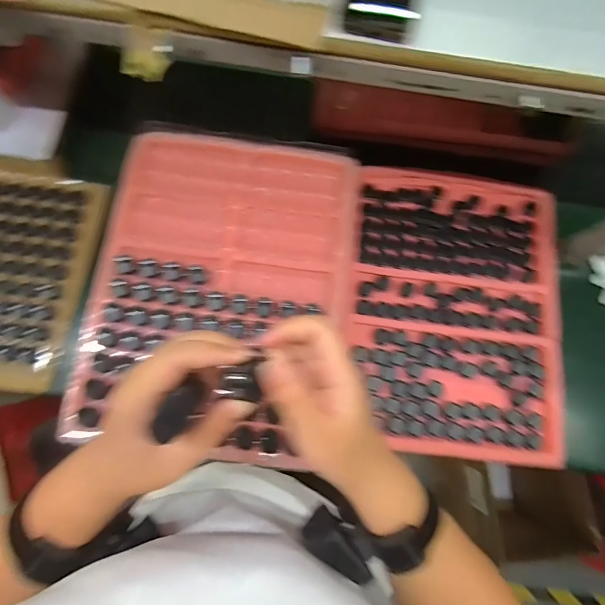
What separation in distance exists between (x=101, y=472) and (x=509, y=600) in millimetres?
310

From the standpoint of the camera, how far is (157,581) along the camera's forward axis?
0.700 feet

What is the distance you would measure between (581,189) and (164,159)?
72.6 cm

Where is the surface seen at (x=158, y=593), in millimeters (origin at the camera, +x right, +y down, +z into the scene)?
(-82, 166, 206)

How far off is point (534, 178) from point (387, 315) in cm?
40.7

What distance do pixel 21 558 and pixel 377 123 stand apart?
81.3 centimetres

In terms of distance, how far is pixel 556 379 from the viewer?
614 mm

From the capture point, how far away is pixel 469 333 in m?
0.63

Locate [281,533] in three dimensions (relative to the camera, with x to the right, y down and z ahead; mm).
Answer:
(-17, 181, 283)

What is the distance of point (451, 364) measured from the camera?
0.62 metres

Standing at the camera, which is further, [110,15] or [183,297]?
[183,297]

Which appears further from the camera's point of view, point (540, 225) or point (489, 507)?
point (489, 507)

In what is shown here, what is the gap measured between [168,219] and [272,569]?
1.657ft

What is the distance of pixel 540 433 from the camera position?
1.961 feet

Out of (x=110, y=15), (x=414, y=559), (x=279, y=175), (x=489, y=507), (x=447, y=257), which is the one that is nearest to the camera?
(x=414, y=559)

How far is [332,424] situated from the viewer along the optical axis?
22.4 centimetres

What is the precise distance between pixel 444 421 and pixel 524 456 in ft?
0.44

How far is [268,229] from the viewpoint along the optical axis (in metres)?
0.59

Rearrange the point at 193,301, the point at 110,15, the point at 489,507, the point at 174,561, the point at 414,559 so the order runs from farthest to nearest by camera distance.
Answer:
the point at 489,507
the point at 193,301
the point at 110,15
the point at 414,559
the point at 174,561

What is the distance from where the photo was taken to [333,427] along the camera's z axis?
0.22m

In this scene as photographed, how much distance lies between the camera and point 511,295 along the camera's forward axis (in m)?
0.67

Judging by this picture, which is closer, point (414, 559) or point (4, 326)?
point (414, 559)

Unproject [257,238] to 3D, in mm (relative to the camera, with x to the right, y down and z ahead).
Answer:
(-73, -103, 584)
